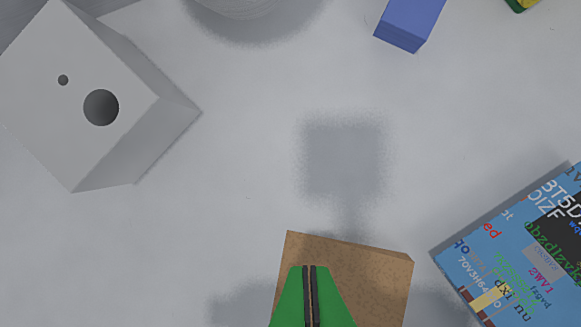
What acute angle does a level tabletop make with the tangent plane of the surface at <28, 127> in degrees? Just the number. 0
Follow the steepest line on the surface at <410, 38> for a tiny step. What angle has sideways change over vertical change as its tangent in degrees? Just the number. 1
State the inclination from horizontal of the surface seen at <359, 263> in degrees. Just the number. 14
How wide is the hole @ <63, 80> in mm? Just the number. 5
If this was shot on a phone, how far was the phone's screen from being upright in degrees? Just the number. 86
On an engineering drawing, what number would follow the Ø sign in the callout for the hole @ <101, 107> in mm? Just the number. 15
